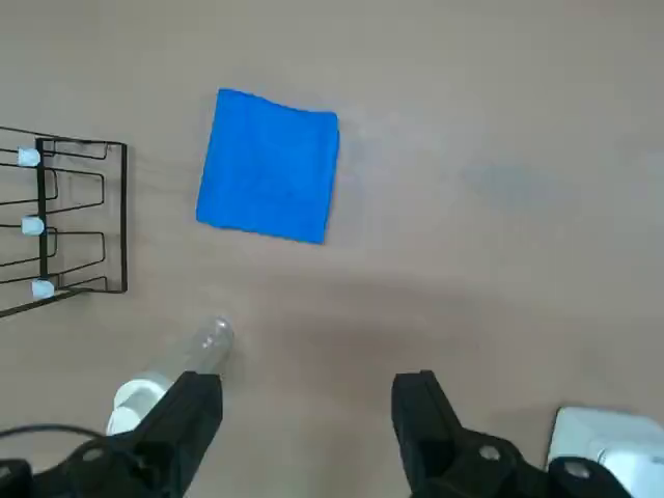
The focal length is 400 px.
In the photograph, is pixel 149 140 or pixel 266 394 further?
pixel 266 394

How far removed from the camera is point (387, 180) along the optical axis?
1.923 ft

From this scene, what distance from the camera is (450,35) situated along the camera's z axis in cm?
55.7

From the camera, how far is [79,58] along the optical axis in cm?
58.1

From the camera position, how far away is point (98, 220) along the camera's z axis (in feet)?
2.005

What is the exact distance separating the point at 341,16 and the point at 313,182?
0.777 ft

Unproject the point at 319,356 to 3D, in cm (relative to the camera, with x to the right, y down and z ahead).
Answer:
(-2.5, 16.0, 62.5)

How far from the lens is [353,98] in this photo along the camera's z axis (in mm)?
573

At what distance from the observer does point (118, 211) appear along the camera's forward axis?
60.8cm

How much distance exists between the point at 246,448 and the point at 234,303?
24.4 cm

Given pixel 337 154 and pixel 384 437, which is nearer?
pixel 337 154

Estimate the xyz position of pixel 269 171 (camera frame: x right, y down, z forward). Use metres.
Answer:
(-0.092, -0.114, 0.561)

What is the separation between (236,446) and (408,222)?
454mm

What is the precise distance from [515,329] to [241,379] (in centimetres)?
43.2

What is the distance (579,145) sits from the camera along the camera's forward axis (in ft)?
1.866

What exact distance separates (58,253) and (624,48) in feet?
2.887

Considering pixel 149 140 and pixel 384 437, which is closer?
pixel 149 140

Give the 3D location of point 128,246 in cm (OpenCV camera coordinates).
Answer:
(-31.9, -1.1, 61.5)

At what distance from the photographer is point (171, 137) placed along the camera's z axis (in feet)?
1.937

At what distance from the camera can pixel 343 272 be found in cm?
60.6

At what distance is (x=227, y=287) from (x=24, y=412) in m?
0.410
